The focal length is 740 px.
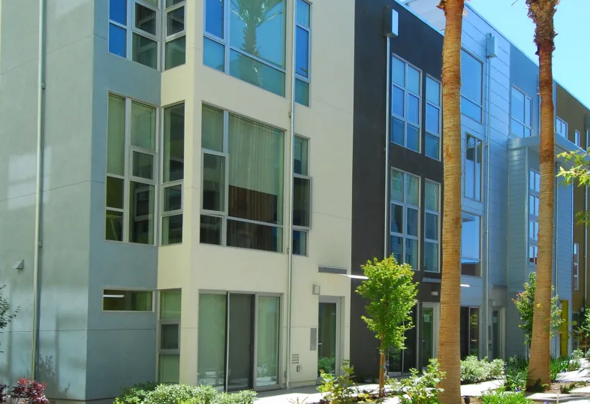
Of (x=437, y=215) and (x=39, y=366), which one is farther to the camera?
(x=437, y=215)

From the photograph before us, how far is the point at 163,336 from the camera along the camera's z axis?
47.9 ft

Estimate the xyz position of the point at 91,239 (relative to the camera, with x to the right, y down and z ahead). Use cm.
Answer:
(-371, 69, 1361)

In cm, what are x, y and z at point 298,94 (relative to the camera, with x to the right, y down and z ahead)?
(8, -252, 1727)

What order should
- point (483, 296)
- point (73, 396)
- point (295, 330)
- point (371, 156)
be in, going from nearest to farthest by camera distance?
1. point (73, 396)
2. point (295, 330)
3. point (371, 156)
4. point (483, 296)

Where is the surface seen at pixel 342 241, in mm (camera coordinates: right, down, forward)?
(1184, 970, 18391)

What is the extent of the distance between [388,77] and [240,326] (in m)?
8.86

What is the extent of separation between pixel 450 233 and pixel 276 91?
6523 millimetres

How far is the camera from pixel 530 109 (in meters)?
31.2

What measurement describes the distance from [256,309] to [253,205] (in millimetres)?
2187

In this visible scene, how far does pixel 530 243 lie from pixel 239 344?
16415 millimetres

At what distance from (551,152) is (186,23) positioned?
325 inches

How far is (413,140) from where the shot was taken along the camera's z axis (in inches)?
865

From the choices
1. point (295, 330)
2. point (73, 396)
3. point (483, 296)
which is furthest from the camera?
point (483, 296)

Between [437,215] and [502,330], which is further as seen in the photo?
[502,330]

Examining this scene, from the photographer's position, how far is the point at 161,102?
14952mm

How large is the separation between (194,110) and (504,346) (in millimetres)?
17632

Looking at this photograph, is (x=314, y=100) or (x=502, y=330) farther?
(x=502, y=330)

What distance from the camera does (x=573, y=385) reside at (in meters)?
16.7

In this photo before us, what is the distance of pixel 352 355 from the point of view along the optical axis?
1846 cm

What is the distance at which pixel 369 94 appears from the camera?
65.2ft

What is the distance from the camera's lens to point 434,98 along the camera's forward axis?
22973 millimetres

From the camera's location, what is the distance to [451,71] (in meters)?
11.6
